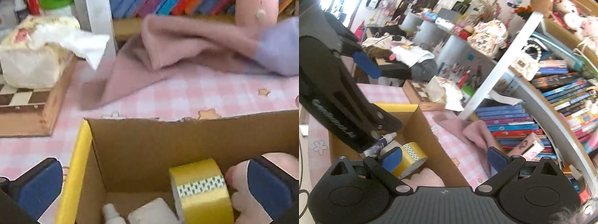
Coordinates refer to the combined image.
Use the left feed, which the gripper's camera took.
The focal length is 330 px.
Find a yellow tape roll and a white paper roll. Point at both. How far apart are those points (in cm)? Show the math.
Yellow tape roll: at (201, 203), depth ≈ 27.0 cm
White paper roll: at (157, 223), depth ≈ 31.0 cm
Difference across the image ≈ 5.3 cm
Depth difference = 31.0 − 27.0 = 4.0 cm
Distance = √(difference across the image² + depth difference²) = √(5.3² + 4.0²) = 6.6 cm
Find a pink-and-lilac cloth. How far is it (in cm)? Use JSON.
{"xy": [199, 47], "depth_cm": 54.6}
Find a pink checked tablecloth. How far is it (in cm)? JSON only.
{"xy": [199, 93], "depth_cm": 53.0}
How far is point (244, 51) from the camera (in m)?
0.530
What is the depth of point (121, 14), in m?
0.684
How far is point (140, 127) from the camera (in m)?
0.317
